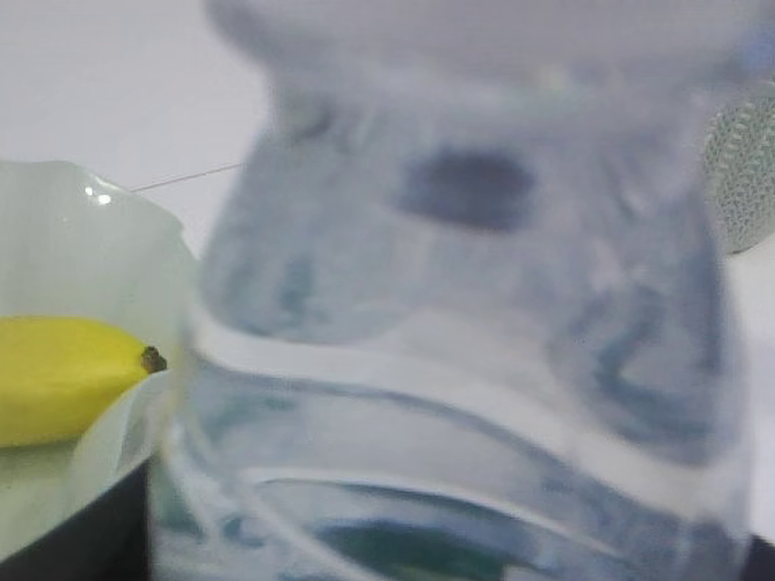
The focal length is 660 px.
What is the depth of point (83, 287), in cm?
24.5
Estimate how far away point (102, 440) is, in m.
0.159
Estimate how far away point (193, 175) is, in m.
0.387
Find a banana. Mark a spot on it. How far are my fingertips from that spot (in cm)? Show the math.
Where the fingertips would meet: at (392, 478), depth: about 12.0 cm
Banana: at (31, 379), depth: about 18.0 cm
Ahead = object depth - fingertip depth = 18.0 - 12.0 = 6.0 cm
Right of the fingertips: about -9.6 cm
Down from the fingertips: about -1.1 cm
Total distance = sqrt(ahead^2 + right^2 + down^2) = sqrt(6.0^2 + (-9.6)^2 + (-1.1)^2) = 11.4 cm
